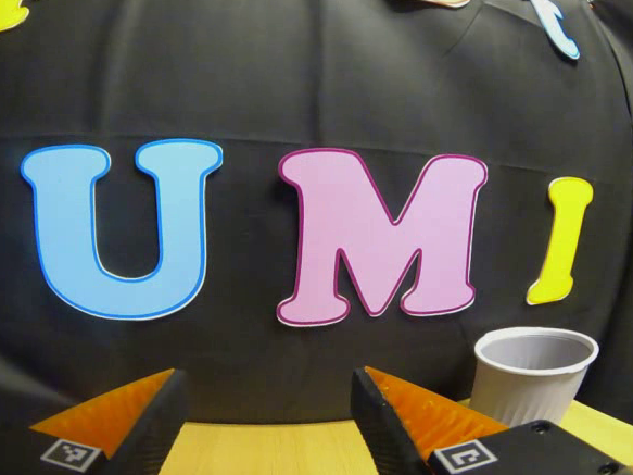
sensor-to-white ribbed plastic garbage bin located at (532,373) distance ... 39 centimetres
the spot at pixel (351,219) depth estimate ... 49 centimetres
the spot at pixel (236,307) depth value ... 49 centimetres
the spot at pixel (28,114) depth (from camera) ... 38 centimetres
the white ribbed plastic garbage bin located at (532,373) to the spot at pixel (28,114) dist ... 89 centimetres
